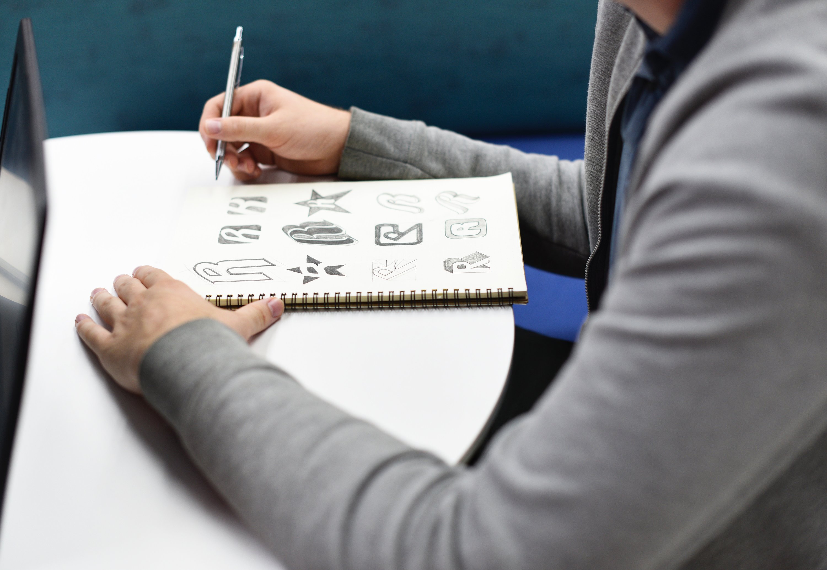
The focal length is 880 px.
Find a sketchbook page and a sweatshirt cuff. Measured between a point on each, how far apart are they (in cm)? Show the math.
Sketchbook page: pixel (351, 238), depth ≈ 74.5 cm
Sweatshirt cuff: pixel (190, 365), depth ≈ 59.4 cm
Offset across the image ≈ 13.5 cm
Depth offset = 74.5 - 59.4 = 15.1 cm
Total distance = √(offset across the image² + depth offset²) = √(13.5² + 15.1²) = 20.3 cm
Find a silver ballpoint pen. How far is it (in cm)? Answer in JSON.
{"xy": [230, 92], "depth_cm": 84.5}
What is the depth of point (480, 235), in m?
0.741
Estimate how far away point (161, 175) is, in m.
0.866
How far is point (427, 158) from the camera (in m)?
0.848
